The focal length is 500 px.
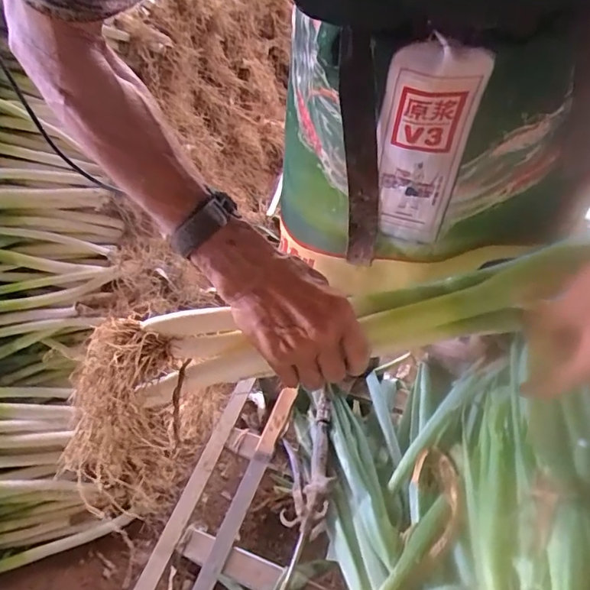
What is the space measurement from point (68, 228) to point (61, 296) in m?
0.153

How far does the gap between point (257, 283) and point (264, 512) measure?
2.402ft

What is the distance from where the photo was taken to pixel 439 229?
19.93 inches

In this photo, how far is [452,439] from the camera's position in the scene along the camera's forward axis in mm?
690

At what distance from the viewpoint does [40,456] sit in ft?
3.253

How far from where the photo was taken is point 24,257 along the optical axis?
1.035 meters

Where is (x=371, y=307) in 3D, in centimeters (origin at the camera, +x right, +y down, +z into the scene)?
(7.7, 1.3, 49.9)

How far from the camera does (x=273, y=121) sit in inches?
58.39

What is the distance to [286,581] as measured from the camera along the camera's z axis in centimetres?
69.3

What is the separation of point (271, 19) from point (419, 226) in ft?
3.870

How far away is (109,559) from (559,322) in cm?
95.5

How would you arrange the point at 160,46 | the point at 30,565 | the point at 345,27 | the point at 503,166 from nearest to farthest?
1. the point at 345,27
2. the point at 503,166
3. the point at 30,565
4. the point at 160,46

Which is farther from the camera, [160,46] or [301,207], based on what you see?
[160,46]

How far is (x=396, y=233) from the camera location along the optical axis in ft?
1.739

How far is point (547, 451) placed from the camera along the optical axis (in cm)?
51.9

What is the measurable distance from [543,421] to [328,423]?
1.143 feet

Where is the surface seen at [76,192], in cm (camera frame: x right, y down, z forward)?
(-48.5, -22.6, 109.8)

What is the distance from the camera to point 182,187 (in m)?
0.407

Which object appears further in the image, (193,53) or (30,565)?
(193,53)

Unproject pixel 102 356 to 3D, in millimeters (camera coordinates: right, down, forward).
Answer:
(-172, 55, 444)

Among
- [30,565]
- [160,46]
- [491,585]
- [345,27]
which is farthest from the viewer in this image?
[160,46]

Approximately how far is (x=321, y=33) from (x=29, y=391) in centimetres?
94.6

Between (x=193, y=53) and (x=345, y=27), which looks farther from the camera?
(x=193, y=53)
